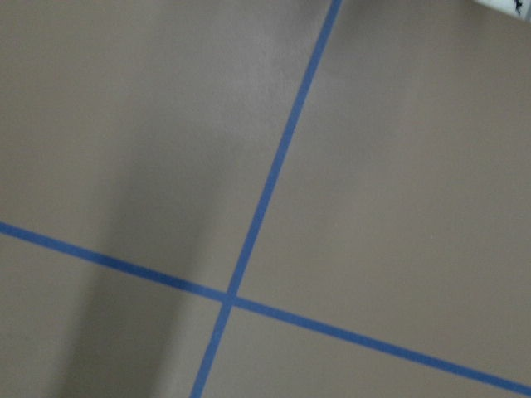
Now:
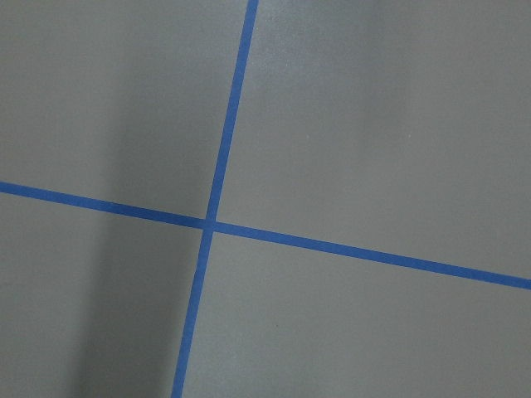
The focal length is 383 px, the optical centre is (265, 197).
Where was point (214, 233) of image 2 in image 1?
[233, 307]
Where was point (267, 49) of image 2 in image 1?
[308, 138]
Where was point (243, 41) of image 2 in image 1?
[287, 128]
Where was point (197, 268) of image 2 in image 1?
[211, 340]
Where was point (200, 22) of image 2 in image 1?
[250, 105]
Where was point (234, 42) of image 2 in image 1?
[279, 128]
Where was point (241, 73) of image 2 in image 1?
[281, 157]
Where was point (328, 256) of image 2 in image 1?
[341, 345]
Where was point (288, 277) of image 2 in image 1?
[299, 361]
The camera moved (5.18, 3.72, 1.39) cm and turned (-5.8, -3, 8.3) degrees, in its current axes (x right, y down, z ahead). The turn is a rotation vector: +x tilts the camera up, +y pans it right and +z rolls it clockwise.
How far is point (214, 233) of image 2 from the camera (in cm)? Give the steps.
In image 1: (233, 307)
Lens distortion: small
With the camera's turn undone = (233, 307) rotated by (5.8, 3, -8.3) degrees = (267, 268)
Shift in x = 267 - 214 = 53 px
Pixels from centre = 267 - 265 = 2 px
Depth = (focal length * move right - pixels from centre * move ahead) / shift = (383 * 5.18 - 2 * 1.39) / 53 = (1983.94 - 2.78) / 53 = 1981.16 / 53 = 37.4 cm
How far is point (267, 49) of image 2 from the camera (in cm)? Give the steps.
In image 1: (308, 138)
Lens distortion: small
With the camera's turn undone = (308, 138) rotated by (5.8, 3, -8.3) degrees = (317, 90)
Shift in x = 317 - 267 = 50 px
Pixels from centre = 317 - 265 = 52 px
Depth = (focal length * move right - pixels from centre * move ahead) / shift = (383 * 5.18 - 52 * 1.39) / 50 = (1983.94 - 72.28) / 50 = 1911.66 / 50 = 38.2 cm
